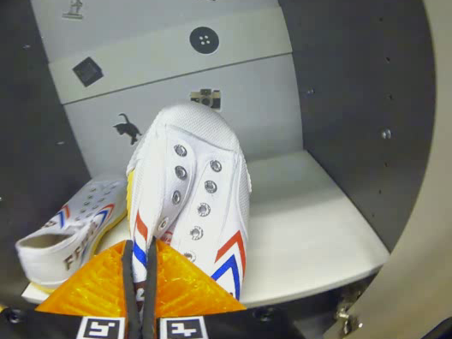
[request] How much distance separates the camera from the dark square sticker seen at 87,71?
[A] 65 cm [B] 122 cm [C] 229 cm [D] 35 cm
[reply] [D] 35 cm
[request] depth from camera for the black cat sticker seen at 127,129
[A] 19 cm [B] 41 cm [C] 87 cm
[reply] [B] 41 cm
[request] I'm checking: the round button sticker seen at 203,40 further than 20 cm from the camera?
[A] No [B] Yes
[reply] [B] Yes
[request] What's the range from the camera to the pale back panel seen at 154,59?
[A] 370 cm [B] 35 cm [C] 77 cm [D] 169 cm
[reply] [B] 35 cm
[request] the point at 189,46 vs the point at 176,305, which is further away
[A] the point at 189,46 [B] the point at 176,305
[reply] [A] the point at 189,46
